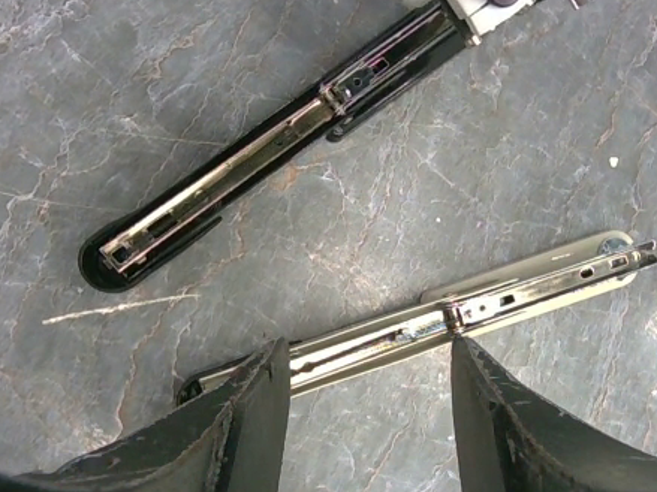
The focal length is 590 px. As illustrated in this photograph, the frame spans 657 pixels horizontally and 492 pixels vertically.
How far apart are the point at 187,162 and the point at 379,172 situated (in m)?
0.10

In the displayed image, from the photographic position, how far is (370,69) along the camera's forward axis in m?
0.30

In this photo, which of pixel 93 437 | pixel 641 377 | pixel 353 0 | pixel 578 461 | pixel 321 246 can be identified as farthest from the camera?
pixel 641 377

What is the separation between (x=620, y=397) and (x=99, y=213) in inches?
12.61

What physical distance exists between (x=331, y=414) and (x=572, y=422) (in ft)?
0.75

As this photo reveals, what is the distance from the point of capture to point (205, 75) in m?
0.31

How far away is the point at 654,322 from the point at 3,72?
0.40 meters

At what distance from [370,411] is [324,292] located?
69 millimetres

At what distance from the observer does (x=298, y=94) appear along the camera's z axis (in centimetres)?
32.1

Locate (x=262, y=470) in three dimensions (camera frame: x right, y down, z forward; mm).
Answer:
(-12, 43, 111)

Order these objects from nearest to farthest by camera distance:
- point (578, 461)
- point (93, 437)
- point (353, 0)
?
point (578, 461)
point (93, 437)
point (353, 0)

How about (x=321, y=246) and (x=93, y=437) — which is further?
(x=321, y=246)

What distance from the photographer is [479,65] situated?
355mm

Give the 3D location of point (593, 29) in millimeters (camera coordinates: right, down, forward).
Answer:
(176, -144, 382)

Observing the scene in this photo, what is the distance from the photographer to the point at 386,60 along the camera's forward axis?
310 mm

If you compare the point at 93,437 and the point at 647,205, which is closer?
the point at 93,437

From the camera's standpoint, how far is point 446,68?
1.142ft

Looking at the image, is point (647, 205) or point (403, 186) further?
point (647, 205)

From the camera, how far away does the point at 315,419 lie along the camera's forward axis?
11.88 inches

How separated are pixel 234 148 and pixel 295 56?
74 mm

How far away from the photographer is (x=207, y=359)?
0.958ft

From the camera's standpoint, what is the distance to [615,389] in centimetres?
35.3

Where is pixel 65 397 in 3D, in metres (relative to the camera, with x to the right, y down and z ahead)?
(-0.120, 0.069, 0.274)
